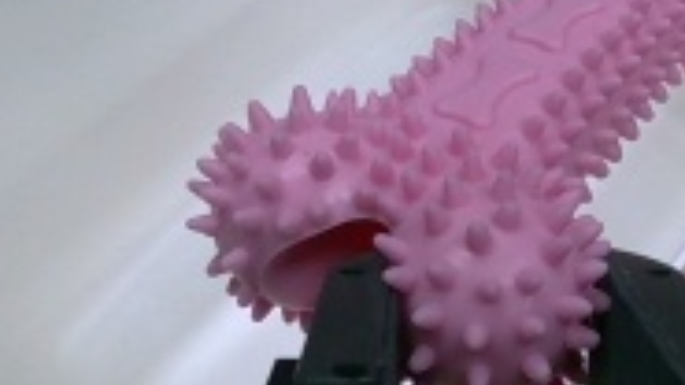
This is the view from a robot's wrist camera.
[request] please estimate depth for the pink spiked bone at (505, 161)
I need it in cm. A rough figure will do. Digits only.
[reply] 9
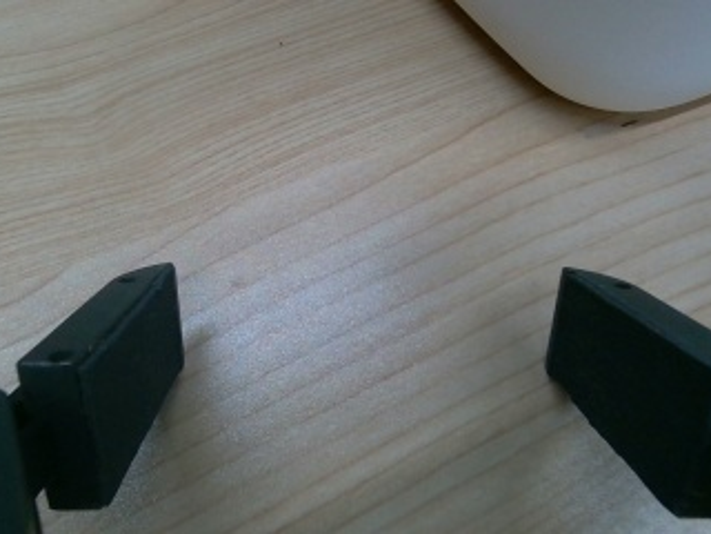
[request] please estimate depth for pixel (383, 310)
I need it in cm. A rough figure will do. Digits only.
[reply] 11
